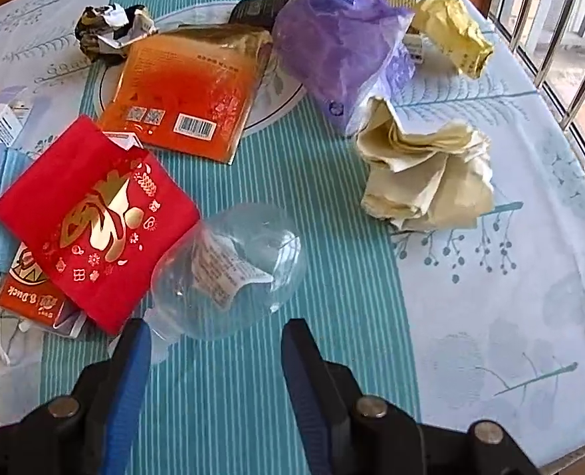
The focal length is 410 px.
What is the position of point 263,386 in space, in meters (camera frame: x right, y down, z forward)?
(-0.014, 0.082, 0.213)

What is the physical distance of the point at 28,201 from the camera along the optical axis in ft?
0.68

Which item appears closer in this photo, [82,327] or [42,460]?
[42,460]

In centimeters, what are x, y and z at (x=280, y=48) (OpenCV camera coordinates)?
(-0.5, -15.8, 31.5)

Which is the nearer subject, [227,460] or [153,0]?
[227,460]

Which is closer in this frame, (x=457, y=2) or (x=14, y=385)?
(x=14, y=385)

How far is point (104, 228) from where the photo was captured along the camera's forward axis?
0.643 ft

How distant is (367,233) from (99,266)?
6.28 inches

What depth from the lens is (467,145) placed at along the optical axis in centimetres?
19.2

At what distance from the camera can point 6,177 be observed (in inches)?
11.22

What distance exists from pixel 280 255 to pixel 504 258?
0.15 m

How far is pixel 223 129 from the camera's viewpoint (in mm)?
283

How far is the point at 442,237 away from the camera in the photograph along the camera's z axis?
0.25m

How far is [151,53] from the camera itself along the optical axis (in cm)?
29.1

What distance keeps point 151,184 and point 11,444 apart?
173 millimetres

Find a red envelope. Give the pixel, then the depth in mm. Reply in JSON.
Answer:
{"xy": [94, 224], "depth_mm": 193}

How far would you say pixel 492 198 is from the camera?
0.22 meters

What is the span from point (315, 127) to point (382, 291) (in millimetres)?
130

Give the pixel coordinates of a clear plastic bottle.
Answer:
(234, 277)
